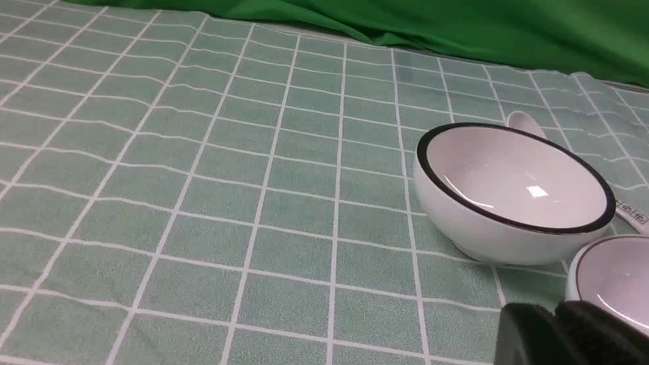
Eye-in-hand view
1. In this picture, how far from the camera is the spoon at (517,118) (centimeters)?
about 46.6 centimeters
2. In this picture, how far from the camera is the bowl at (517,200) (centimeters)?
about 37.5 centimeters
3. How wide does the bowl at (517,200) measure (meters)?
about 0.107 meters
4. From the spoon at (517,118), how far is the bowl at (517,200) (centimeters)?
about 11.5 centimeters
